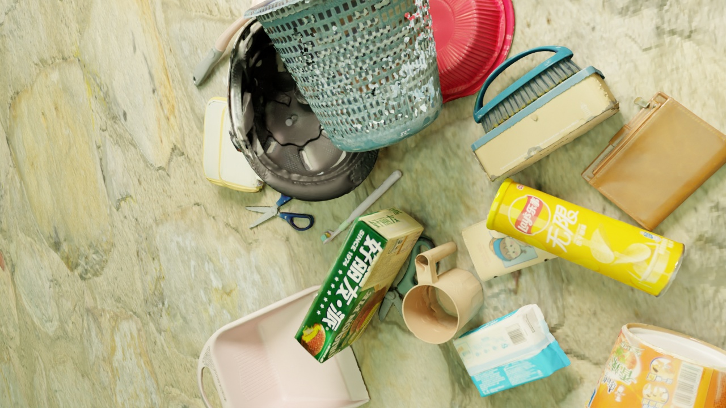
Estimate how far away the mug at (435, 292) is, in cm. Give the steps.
Edges: (442, 244), (442, 343)
Physical size across the view: about 14.1 cm
Size in the image = 343 - 244 = 99 px
Focal length: about 520 px
Depth = focal length * physical size / size in the image = 520 * 14.1 / 99 = 74.1 cm
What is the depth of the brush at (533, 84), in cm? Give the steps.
Edges: (473, 117), (571, 50)
Physical size across the view: about 15.2 cm
Size in the image = sqrt((571 - 473)^2 + (117 - 50)^2) = 119 px
Depth = focal length * physical size / size in the image = 520 * 15.2 / 119 = 66.4 cm
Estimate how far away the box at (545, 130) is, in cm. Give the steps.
Edges: (482, 166), (607, 85)
Physical size across the view: about 18.3 cm
Size in the image = sqrt((607 - 482)^2 + (166 - 85)^2) = 149 px
Depth = focal length * physical size / size in the image = 520 * 18.3 / 149 = 63.9 cm
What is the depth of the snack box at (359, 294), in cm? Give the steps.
Edges: (399, 209), (314, 358)
Physical size across the view: about 26.0 cm
Size in the image = sqrt((399 - 314)^2 + (358 - 209)^2) = 172 px
Depth = focal length * physical size / size in the image = 520 * 26.0 / 172 = 78.6 cm
